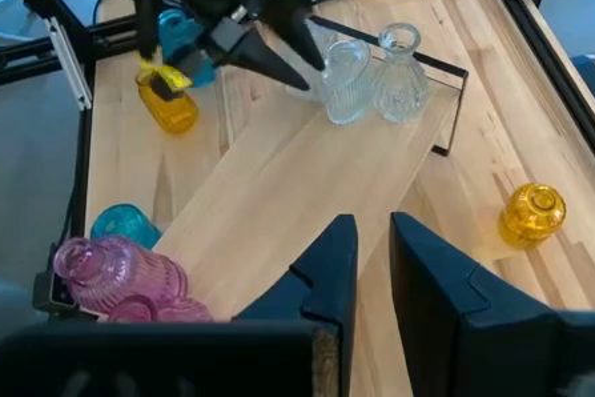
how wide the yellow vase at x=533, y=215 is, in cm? 5.9 cm
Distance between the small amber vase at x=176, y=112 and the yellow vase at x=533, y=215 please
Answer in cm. 51.2 cm
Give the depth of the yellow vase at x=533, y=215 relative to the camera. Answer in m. 0.470 m
